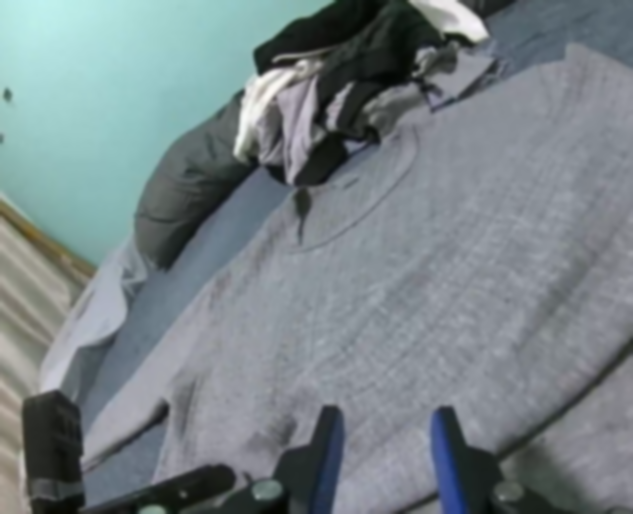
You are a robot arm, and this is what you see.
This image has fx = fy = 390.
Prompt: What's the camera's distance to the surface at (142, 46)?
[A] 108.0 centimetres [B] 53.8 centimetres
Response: [A]

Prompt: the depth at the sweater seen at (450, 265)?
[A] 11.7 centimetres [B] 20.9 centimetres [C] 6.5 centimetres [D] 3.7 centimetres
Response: [B]

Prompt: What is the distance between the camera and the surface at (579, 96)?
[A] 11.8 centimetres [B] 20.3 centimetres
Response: [B]

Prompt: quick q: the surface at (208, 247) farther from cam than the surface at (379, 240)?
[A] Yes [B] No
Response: [A]

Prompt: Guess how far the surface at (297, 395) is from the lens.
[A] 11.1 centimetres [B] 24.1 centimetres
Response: [B]

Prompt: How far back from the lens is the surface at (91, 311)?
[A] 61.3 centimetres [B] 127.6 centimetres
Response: [B]

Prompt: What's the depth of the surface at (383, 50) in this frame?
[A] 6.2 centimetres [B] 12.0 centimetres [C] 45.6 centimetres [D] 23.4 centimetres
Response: [C]

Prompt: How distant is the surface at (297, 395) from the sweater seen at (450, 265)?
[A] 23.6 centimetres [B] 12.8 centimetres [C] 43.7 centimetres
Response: [B]

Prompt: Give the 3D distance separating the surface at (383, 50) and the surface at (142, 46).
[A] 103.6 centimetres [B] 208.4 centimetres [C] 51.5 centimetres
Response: [A]

